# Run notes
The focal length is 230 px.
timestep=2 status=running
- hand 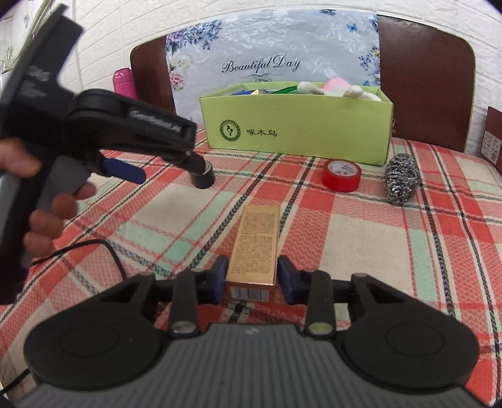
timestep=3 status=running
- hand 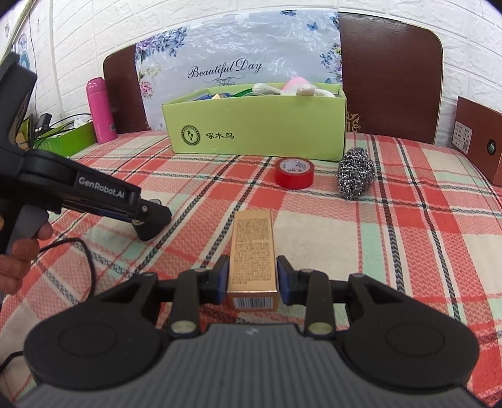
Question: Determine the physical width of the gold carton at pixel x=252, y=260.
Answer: ~2.6 cm

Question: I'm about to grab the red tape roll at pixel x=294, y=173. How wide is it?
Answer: ~4.5 cm

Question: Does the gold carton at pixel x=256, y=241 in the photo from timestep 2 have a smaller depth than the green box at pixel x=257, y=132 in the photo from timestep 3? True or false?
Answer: true

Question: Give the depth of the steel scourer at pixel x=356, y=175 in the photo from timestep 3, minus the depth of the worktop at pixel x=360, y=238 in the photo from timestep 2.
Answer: 3.9 cm

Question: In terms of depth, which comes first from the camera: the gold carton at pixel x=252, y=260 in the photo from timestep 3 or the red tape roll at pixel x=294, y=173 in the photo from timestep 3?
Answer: the gold carton

